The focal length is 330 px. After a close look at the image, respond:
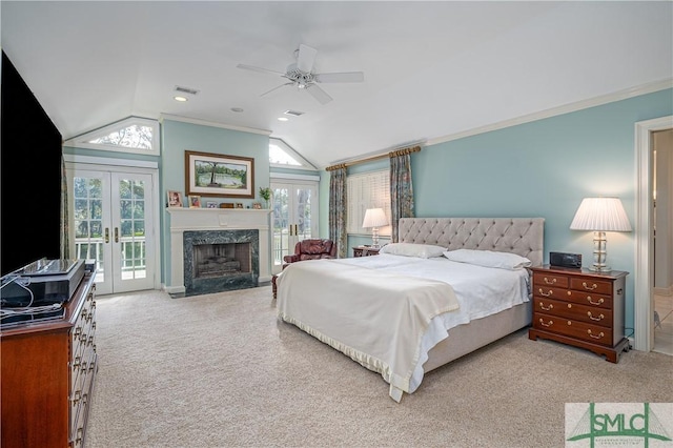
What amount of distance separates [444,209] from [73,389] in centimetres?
469

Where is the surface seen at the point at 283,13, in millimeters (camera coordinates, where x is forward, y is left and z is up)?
(2760, 445, 1767)

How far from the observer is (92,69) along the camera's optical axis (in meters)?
3.20

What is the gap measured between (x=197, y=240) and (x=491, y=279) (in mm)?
4628

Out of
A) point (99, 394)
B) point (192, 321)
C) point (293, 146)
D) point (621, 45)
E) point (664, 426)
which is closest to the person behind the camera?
point (664, 426)

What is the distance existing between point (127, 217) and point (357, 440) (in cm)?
527

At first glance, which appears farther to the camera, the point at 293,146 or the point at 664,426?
the point at 293,146

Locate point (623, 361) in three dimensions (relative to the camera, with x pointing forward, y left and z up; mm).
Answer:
(2883, -2508, -1201)

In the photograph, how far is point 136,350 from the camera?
3174 mm

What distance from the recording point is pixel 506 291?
126 inches

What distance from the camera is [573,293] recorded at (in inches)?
122

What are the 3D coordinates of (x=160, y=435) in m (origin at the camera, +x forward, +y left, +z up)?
(1.95, 1.04, -1.26)

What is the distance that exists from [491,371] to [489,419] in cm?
69

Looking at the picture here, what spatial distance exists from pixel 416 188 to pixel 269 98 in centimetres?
272

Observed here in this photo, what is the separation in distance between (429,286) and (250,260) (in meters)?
4.33

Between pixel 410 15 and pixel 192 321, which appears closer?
pixel 410 15

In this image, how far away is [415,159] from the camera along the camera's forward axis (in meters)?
5.51

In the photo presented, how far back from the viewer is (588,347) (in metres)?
2.99

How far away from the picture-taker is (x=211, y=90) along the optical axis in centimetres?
444

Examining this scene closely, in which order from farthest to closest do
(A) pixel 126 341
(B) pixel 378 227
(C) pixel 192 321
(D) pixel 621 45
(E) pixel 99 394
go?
(B) pixel 378 227
(C) pixel 192 321
(A) pixel 126 341
(D) pixel 621 45
(E) pixel 99 394

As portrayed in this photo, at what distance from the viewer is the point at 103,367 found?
9.25ft

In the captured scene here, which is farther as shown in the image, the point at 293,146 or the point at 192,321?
the point at 293,146

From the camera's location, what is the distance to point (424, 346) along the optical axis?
237cm
